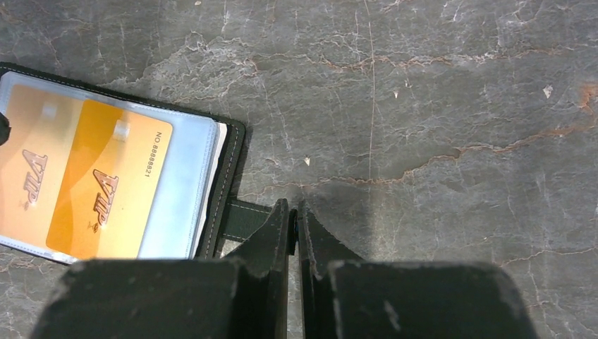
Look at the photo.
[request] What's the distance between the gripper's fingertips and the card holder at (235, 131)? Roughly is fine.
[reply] Looks like 5 cm.
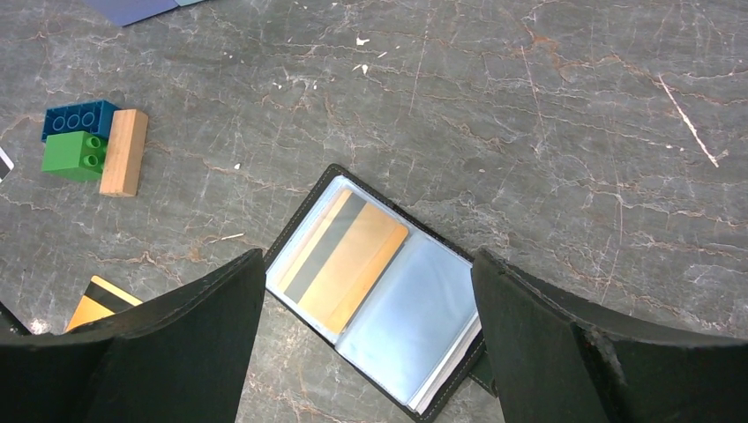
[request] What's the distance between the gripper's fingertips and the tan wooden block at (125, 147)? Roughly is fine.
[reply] Looks like 28 cm.
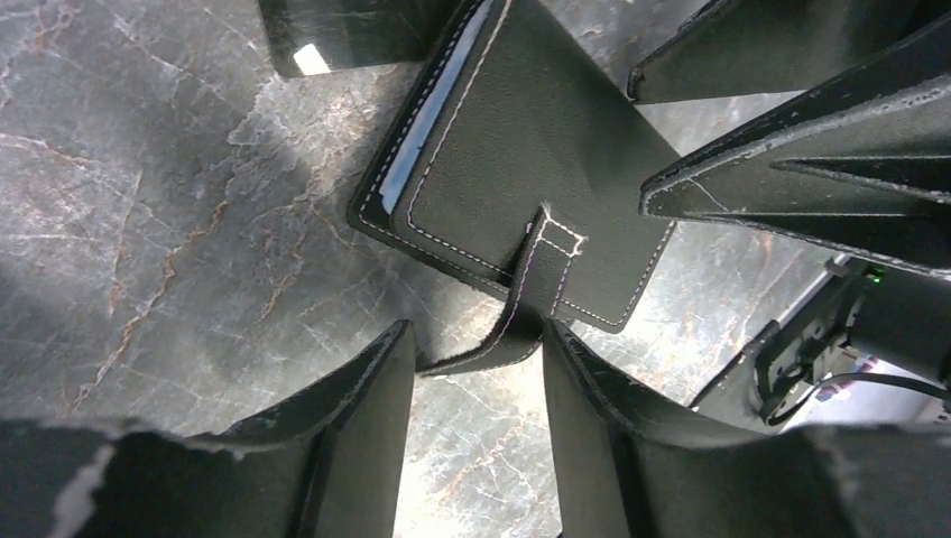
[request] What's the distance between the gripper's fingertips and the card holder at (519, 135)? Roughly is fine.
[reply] Looks like 6 cm.
